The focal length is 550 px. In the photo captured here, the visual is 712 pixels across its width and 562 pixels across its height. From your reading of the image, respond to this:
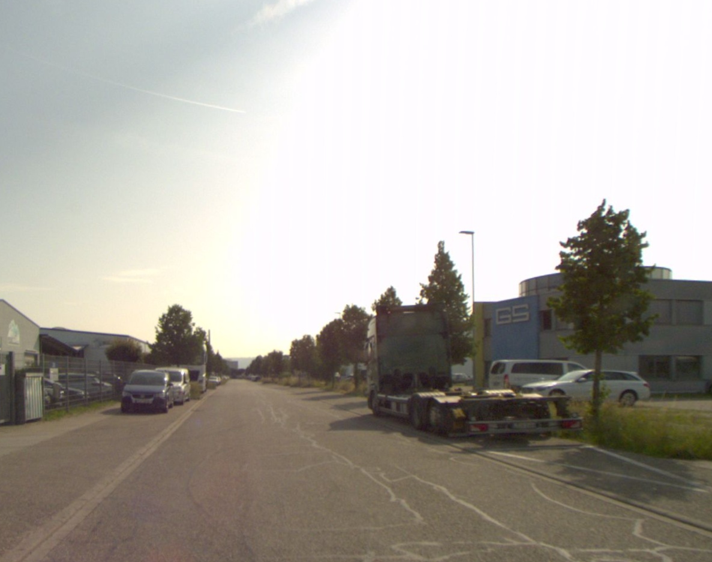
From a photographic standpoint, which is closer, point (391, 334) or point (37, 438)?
point (37, 438)

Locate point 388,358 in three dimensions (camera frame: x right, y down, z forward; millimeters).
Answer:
(916, 2638, 19186)

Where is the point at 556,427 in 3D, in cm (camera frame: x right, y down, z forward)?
(402, 313, 1243)

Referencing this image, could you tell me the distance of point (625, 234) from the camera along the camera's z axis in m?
13.9

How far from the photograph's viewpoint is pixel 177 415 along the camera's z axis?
19.1 m

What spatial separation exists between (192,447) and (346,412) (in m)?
11.5

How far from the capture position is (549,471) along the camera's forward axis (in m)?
9.74

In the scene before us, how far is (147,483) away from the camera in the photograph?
7711 millimetres

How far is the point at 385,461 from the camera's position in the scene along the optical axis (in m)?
10.3

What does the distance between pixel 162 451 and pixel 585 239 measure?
10.5 meters

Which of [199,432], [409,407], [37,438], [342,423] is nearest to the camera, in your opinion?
[37,438]

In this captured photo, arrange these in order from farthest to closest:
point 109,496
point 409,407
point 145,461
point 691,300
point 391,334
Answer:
point 691,300, point 391,334, point 409,407, point 145,461, point 109,496

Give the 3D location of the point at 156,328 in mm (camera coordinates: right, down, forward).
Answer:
(-12000, 2621, 31044)

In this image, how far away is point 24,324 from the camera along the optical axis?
5212 cm

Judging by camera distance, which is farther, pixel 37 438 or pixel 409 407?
pixel 409 407

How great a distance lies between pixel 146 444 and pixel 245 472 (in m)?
4.44

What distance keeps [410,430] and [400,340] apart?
4.30 metres

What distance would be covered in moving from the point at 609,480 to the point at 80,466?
8.65 meters

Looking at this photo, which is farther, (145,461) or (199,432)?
(199,432)

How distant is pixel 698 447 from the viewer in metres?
10.8

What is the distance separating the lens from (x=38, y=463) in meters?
8.59

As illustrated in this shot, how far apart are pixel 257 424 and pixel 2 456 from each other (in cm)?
869

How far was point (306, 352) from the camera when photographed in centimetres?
6044
